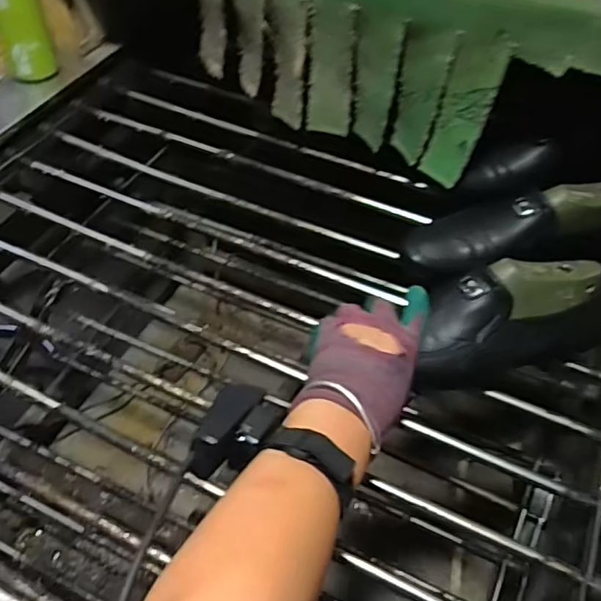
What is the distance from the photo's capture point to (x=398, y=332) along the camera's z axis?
474 millimetres

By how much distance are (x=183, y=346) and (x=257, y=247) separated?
2.373 feet

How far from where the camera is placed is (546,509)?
702 millimetres

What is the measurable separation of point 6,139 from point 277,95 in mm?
349

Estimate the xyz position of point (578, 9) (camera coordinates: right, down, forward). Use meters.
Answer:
(0.245, -0.256, 0.514)

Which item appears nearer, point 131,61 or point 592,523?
point 592,523

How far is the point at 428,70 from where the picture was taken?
0.612m

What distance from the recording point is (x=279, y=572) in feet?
0.873

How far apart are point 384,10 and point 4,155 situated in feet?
1.629

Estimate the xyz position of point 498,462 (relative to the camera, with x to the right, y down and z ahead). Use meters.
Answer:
(0.169, 0.138, 0.486)

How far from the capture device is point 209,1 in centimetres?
67.6

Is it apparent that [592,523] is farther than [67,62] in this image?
No

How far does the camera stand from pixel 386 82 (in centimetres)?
64.6

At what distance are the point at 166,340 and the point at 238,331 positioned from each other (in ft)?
0.553

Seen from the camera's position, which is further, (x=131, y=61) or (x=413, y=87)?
(x=131, y=61)

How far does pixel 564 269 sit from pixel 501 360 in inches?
3.91

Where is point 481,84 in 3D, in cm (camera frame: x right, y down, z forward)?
(18.4, -22.0, 59.3)

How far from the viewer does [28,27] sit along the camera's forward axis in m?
0.774

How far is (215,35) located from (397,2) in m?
0.235

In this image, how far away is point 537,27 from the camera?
53.8 centimetres

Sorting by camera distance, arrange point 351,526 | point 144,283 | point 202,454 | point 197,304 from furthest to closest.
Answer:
point 197,304 → point 144,283 → point 351,526 → point 202,454

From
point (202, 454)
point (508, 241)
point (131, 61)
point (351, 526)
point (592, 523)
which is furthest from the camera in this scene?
point (351, 526)

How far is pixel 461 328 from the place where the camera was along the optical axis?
0.505 metres
